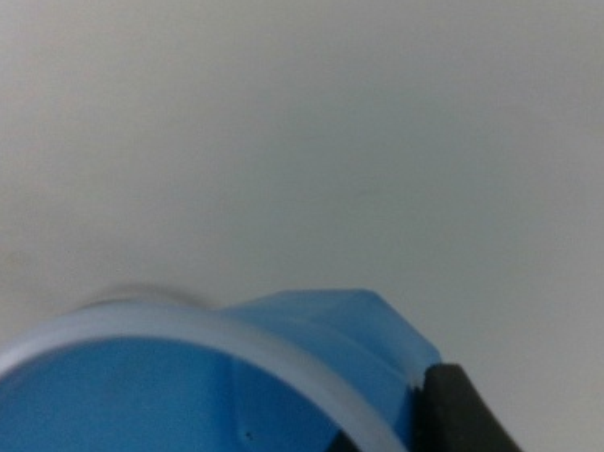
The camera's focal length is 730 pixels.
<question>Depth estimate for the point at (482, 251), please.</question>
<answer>0.280 m</answer>
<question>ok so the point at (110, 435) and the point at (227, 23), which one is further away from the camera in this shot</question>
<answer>The point at (227, 23)</answer>
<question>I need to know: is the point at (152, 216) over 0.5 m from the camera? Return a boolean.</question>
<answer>False</answer>
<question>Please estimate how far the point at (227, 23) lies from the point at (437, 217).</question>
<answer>0.116 m</answer>
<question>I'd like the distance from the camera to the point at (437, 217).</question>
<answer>0.284 m</answer>
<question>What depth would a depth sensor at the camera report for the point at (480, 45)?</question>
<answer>0.287 m</answer>
